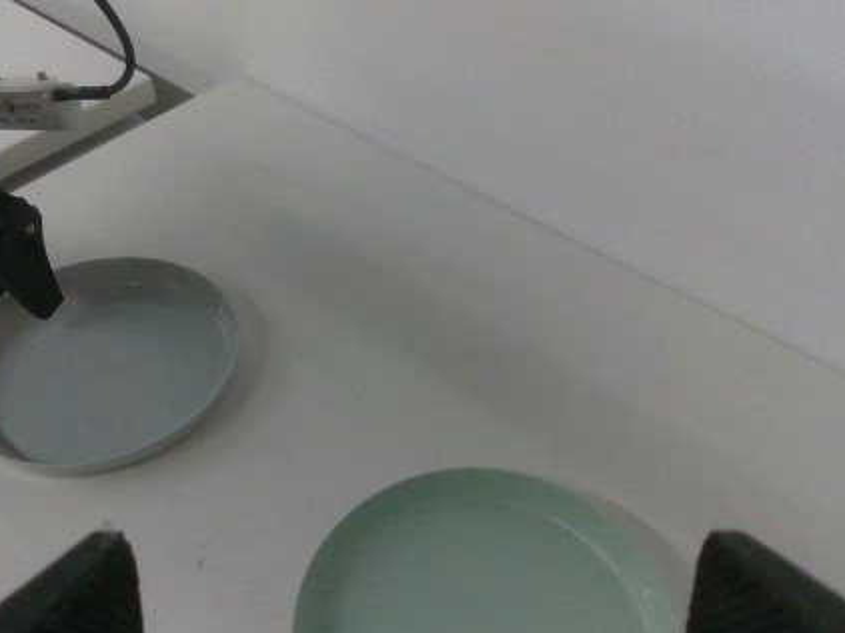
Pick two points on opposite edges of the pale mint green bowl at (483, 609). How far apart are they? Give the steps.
True span ≈ 19.4 cm
Edges: (301, 594), (669, 594)
Span in pixels = 669 - 301 = 368 px
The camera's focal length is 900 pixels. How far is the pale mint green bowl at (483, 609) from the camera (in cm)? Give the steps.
Depth = focal length * true span / span in pixels = 900 * 19.4 / 368 = 47.4 cm
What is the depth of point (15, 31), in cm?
93.1
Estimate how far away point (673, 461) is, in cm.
54.5
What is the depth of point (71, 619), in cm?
9.4
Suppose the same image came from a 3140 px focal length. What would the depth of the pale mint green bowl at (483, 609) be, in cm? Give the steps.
Depth = focal length * true span / span in pixels = 3140 * 19.4 / 368 = 165.5 cm
